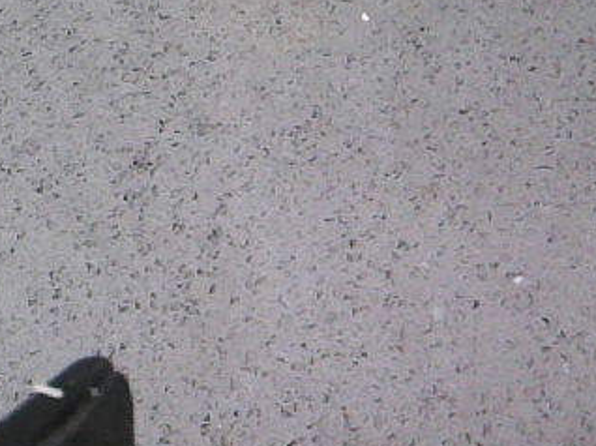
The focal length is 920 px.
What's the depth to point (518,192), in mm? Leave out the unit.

283

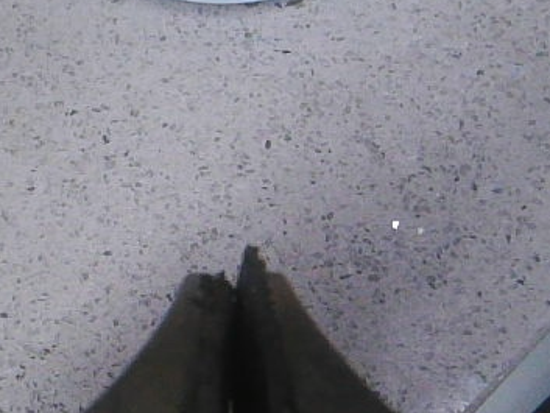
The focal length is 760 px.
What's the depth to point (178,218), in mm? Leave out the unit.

276

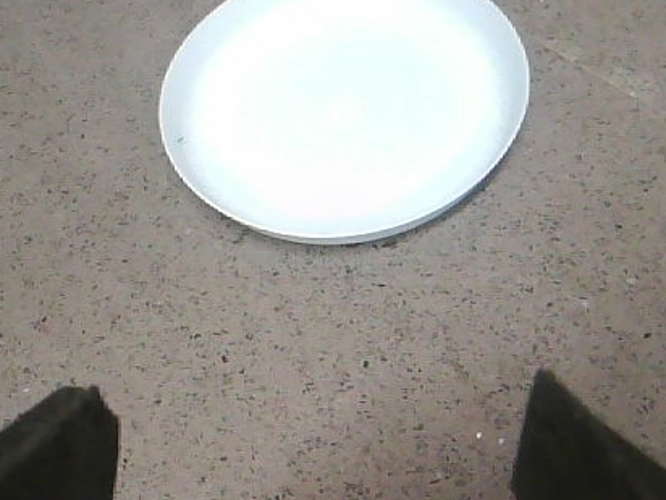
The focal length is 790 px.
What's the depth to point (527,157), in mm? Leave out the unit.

384

